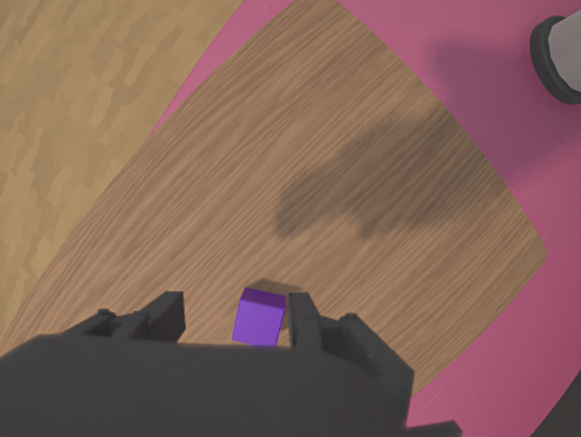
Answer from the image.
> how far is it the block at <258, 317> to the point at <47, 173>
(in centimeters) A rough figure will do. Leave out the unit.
119
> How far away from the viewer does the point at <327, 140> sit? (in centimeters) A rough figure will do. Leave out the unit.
27
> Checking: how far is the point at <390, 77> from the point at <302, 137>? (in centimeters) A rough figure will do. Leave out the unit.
9
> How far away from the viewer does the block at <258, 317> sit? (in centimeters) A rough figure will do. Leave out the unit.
25
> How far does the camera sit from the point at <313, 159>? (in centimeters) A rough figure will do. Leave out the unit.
27
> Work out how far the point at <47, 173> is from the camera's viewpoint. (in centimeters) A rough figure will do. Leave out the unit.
105
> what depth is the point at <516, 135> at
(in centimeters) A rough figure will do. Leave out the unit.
27
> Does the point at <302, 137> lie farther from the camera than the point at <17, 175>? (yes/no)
No
